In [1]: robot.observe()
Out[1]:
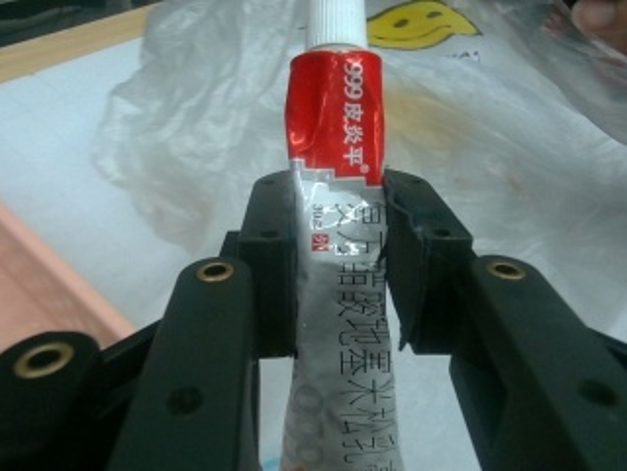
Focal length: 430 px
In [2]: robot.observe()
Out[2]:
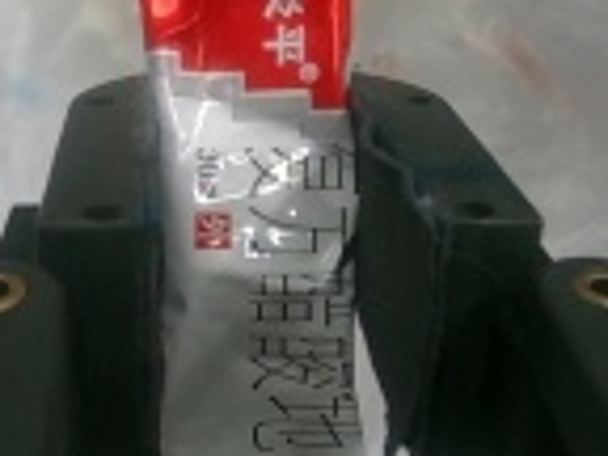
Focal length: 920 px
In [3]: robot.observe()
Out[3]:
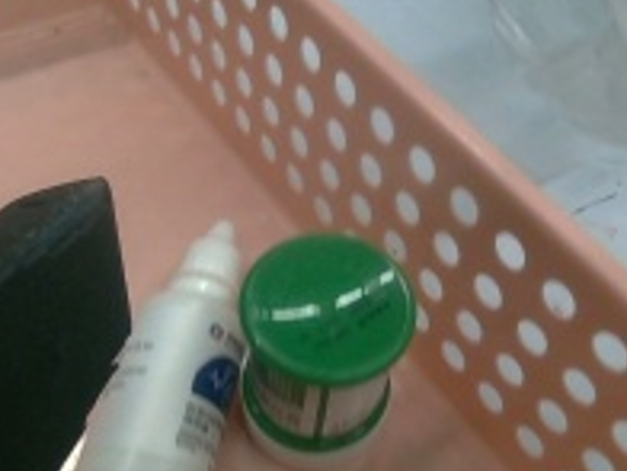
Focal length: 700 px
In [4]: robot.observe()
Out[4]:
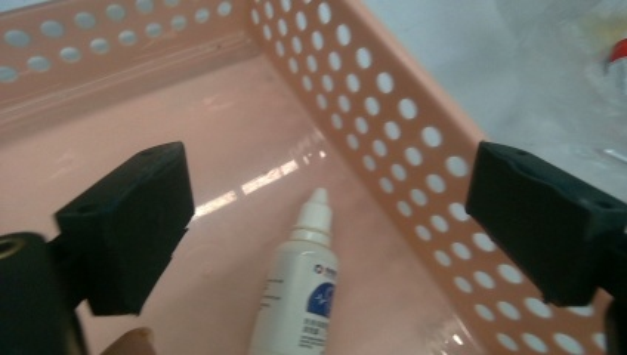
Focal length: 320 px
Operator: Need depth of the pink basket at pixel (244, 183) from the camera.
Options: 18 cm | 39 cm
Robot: 18 cm
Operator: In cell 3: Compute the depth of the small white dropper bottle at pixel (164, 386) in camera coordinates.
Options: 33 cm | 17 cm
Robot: 17 cm
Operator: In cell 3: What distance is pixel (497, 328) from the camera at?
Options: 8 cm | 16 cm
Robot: 16 cm
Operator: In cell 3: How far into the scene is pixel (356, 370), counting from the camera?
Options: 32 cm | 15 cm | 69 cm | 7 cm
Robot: 15 cm
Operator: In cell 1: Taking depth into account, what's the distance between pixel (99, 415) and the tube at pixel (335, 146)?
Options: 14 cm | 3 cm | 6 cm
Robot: 6 cm
